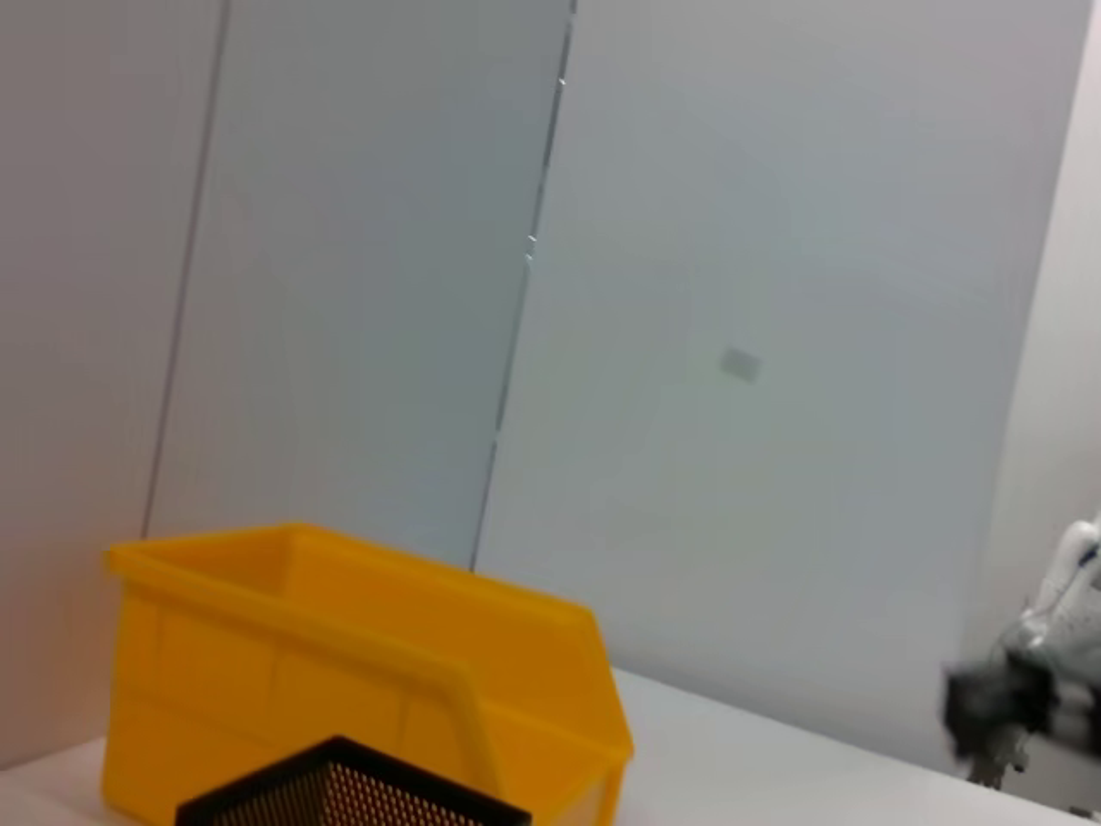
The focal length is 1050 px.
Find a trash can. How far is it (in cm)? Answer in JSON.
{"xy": [329, 680], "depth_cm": 42.4}
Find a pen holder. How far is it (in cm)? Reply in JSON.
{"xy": [344, 794], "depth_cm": 33.2}
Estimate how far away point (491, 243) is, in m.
0.839
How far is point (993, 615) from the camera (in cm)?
236.0
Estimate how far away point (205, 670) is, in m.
0.450
